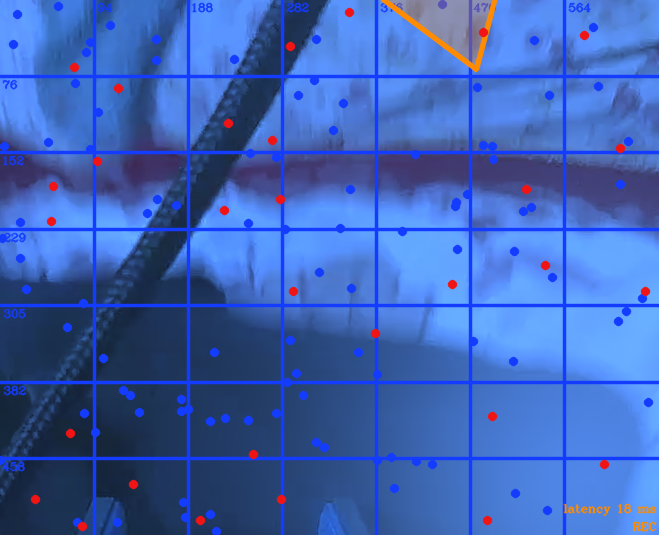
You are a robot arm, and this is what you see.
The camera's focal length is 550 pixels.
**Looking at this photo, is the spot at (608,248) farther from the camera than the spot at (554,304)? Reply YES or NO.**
YES

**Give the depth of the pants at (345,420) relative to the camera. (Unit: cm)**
15.3

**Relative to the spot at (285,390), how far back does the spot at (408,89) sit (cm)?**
27.5

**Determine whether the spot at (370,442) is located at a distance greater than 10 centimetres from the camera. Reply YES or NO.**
YES

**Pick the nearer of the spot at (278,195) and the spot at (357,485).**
spot at (357,485)

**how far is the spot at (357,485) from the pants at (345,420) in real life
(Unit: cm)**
2.0

